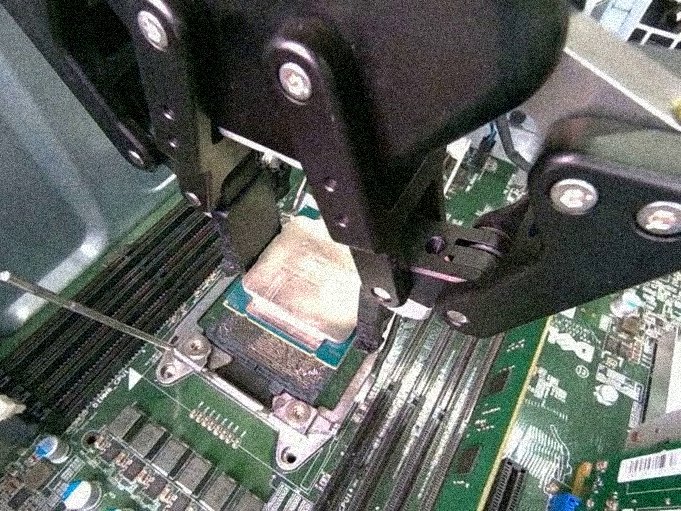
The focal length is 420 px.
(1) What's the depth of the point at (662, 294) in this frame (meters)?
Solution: ~0.193 m
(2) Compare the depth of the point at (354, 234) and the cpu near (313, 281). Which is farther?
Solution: the cpu near (313, 281)
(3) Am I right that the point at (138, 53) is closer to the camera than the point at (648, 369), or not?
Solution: yes
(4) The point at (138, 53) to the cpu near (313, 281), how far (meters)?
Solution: ~0.087 m
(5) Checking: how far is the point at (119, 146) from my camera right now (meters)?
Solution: ~0.113 m
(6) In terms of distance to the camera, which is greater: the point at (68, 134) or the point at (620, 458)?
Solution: the point at (68, 134)
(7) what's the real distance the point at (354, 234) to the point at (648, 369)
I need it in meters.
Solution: ~0.159 m
